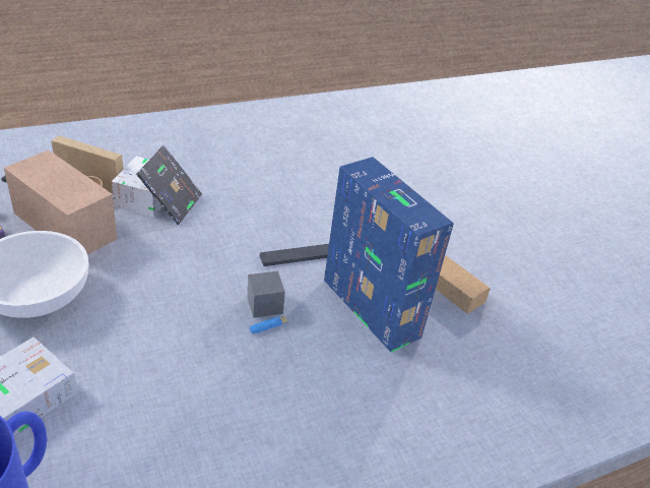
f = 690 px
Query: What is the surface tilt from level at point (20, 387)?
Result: around 0 degrees
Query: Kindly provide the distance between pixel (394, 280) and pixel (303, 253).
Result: around 18 cm
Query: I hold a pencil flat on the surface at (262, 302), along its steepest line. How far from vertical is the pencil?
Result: around 0 degrees
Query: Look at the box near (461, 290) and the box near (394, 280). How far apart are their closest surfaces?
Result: around 6 cm
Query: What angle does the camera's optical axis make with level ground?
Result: around 39 degrees
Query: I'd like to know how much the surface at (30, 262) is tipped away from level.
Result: around 41 degrees
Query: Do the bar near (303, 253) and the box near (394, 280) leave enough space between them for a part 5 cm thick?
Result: no
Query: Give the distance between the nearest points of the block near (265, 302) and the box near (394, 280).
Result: around 6 cm
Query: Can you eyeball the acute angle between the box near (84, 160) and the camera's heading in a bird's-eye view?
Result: around 75 degrees
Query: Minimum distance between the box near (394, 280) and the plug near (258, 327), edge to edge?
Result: around 7 cm
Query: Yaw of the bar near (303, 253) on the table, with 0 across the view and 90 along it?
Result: around 18 degrees
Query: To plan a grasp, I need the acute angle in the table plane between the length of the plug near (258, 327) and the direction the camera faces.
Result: around 56 degrees
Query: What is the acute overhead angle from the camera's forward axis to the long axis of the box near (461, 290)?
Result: around 45 degrees
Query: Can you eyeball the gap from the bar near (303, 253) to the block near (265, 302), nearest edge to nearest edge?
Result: around 5 cm
